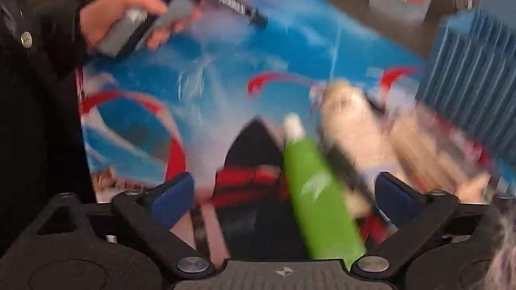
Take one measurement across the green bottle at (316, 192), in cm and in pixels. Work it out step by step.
Real span ≈ 3.3 cm
Edges: (292, 202), (339, 184)
Span in the image = √((339 − 292)² + (202 − 184)²) = 50 px
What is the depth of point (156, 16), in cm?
34.0
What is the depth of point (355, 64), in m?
0.365
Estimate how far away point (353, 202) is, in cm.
20.0
